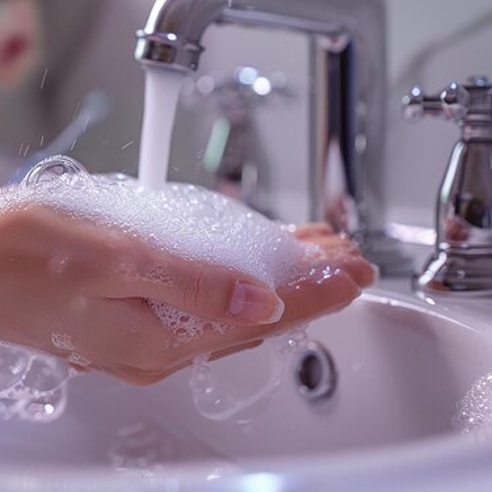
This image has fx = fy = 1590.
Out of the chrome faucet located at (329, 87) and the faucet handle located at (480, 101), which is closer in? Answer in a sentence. Comparing how far the chrome faucet located at (329, 87) and the faucet handle located at (480, 101) are from the camera, the nearer is the faucet handle.
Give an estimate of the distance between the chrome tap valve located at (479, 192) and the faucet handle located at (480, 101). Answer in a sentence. The Euclidean distance from the chrome tap valve located at (479, 192) to the faucet handle located at (480, 101) measures 4 centimeters.
